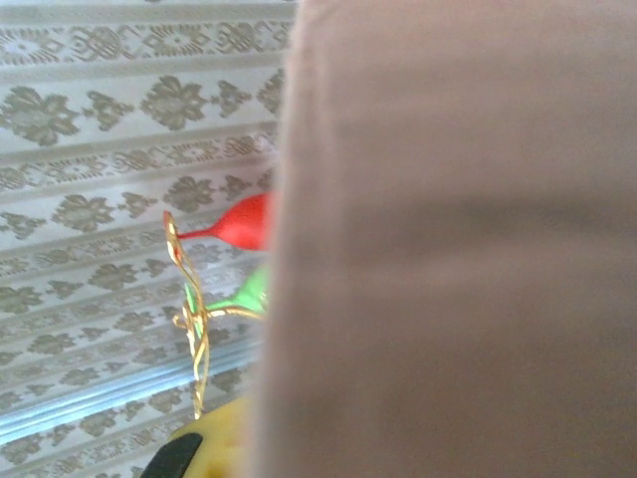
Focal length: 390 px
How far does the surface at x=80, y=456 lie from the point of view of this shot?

76.4 cm

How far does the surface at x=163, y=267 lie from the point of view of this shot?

63.5 cm

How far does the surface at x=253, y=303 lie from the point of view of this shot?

48.6 cm

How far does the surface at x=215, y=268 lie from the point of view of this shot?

69.0 cm

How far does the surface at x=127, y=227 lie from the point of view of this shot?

54.7 cm

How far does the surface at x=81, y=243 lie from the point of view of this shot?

53.6 cm

